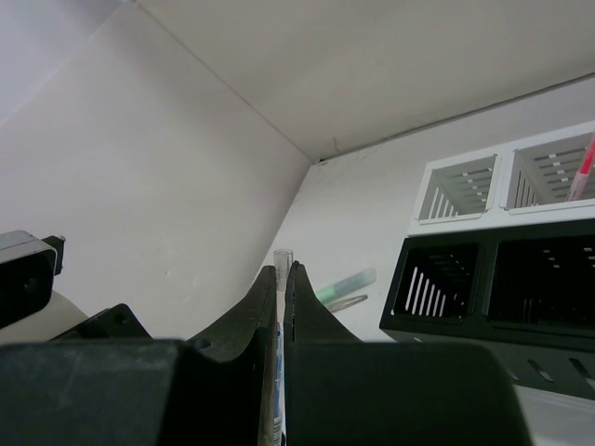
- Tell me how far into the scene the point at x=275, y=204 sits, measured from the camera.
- about 37.4in
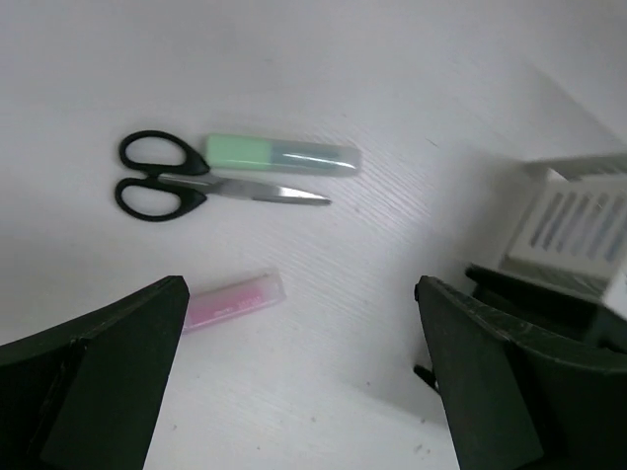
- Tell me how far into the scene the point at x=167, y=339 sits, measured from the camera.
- about 5.2in
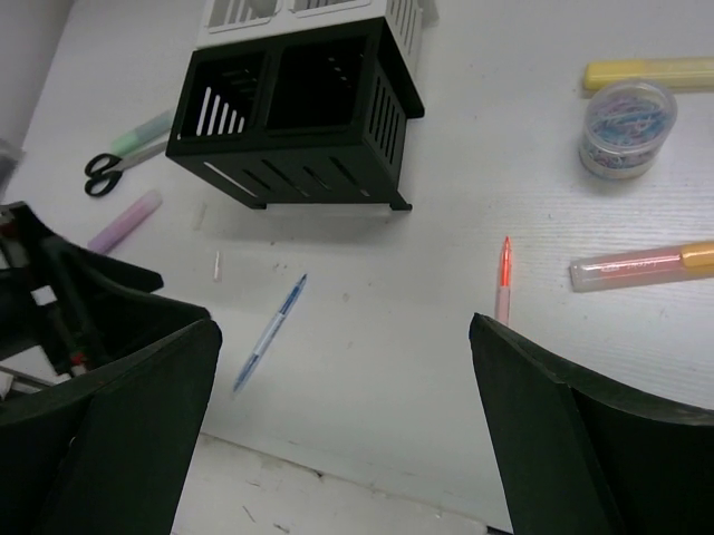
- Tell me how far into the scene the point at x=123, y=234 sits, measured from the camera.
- about 21.9in
